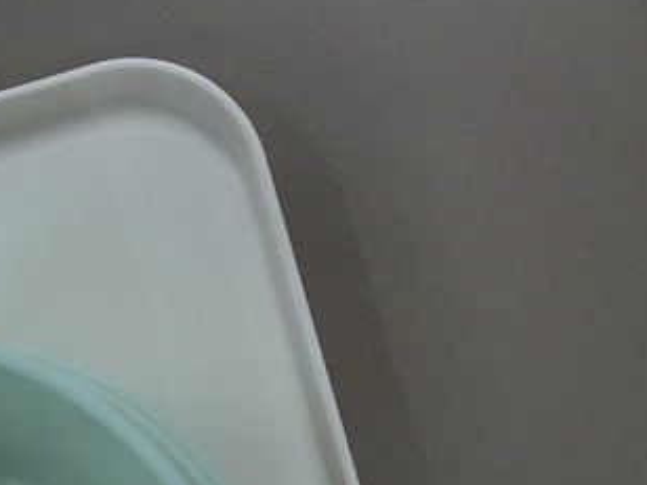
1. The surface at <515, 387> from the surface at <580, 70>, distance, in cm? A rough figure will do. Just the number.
8
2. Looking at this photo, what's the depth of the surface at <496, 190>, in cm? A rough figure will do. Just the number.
25
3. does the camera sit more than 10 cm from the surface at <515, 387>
Yes
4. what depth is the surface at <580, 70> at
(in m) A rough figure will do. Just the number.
0.25
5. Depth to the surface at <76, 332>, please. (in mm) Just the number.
238
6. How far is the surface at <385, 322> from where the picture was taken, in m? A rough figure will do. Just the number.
0.24
